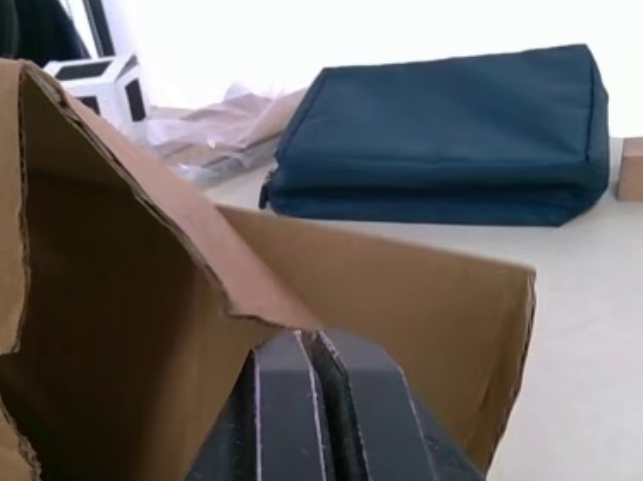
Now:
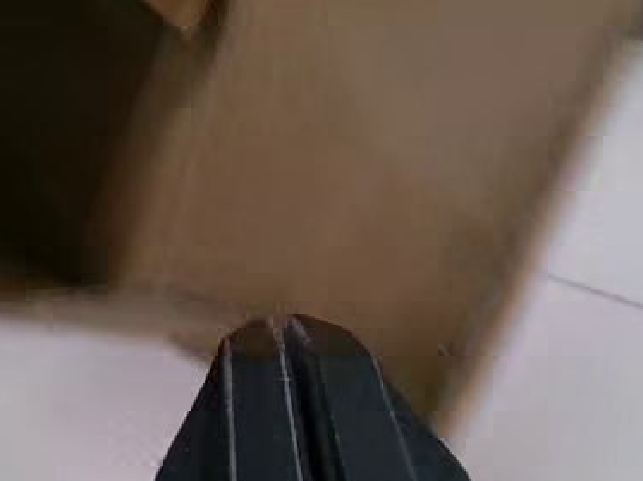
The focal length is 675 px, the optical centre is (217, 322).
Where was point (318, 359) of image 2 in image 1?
on the gripper
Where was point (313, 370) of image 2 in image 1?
on the gripper
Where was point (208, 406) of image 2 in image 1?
on the gripper
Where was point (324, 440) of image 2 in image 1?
on the gripper
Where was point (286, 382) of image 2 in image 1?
on the gripper
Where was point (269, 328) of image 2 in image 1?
on the gripper
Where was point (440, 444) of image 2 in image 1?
on the gripper
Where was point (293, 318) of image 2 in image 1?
on the gripper
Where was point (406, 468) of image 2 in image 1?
on the gripper
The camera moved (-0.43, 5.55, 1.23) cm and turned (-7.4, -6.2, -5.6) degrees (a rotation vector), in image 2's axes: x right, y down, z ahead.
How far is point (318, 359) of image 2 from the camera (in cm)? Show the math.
In image 1: it moves with the camera, so can't triangulate
Estimated depth ~ 7.4 cm
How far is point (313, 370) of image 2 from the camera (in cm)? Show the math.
In image 1: it moves with the camera, so can't triangulate
Estimated depth ~ 7.3 cm
